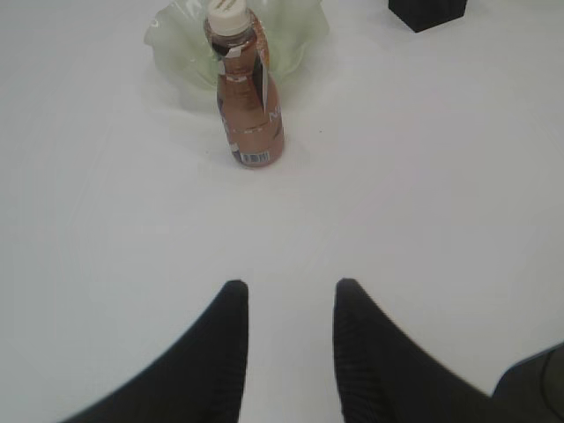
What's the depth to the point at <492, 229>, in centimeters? 38.0
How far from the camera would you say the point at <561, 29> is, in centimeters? 52.5
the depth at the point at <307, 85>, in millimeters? 520
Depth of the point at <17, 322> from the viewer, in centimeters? 38.1
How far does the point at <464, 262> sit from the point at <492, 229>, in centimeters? 4.2
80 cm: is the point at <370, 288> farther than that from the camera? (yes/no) no
